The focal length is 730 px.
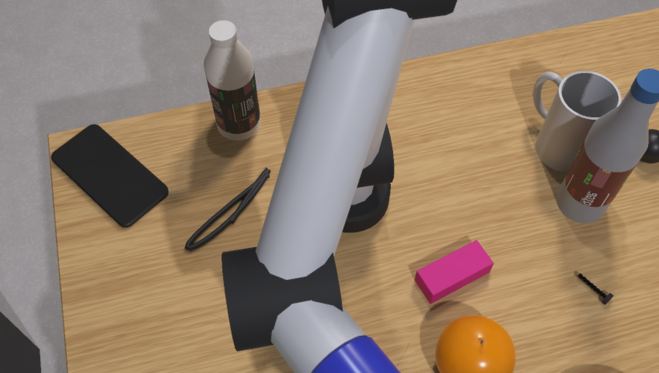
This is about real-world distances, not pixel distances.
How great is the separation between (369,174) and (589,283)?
0.283 m

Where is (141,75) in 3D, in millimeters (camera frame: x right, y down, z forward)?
(-486, -287, 1895)

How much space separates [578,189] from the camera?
833 millimetres

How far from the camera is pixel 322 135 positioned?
49.5cm

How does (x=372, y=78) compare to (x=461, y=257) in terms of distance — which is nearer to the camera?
(x=372, y=78)

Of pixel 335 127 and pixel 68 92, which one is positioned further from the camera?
pixel 68 92

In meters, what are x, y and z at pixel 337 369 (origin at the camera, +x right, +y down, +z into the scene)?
(0.005, 0.123, 0.492)

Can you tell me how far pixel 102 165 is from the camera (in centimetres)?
91.0

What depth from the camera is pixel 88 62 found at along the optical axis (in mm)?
1918

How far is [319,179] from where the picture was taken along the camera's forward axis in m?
0.502

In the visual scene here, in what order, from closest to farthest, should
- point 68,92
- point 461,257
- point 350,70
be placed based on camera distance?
point 350,70, point 461,257, point 68,92

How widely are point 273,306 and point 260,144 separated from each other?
0.442 metres

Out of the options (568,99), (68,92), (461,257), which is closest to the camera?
(461,257)

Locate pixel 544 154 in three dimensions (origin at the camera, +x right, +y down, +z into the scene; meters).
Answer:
(0.268, -0.040, 0.912)

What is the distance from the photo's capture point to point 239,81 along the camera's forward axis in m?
0.845

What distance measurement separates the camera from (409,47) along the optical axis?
76.58 inches

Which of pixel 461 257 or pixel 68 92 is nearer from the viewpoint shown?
pixel 461 257

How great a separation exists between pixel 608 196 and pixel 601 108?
0.395 ft

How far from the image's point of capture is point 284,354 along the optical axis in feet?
1.718

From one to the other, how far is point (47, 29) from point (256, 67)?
1.930 feet

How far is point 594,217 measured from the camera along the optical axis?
0.866 metres

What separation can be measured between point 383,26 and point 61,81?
1597 millimetres

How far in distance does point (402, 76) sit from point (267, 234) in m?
0.523
